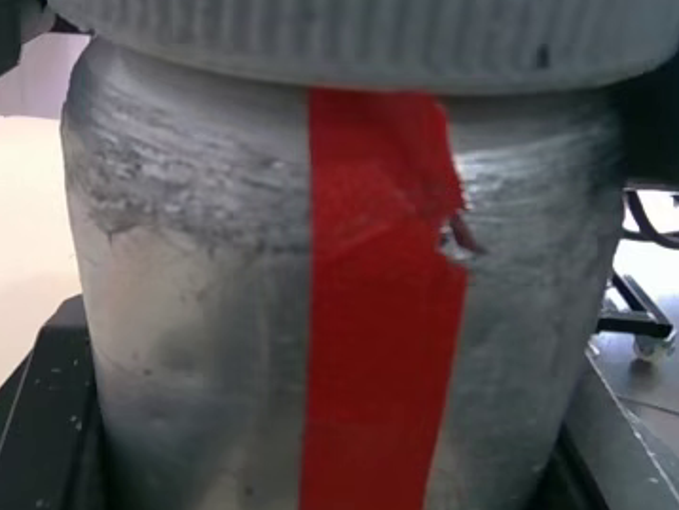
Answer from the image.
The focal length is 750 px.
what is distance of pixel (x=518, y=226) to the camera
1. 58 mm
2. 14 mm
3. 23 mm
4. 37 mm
1
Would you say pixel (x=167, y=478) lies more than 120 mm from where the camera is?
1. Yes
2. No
2
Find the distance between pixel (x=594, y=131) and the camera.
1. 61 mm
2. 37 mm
1
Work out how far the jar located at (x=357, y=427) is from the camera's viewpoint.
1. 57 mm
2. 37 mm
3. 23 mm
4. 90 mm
1
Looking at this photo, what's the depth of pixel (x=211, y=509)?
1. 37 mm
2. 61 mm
2
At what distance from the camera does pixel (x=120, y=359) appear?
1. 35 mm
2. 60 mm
2
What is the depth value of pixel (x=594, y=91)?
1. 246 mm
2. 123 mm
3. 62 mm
3
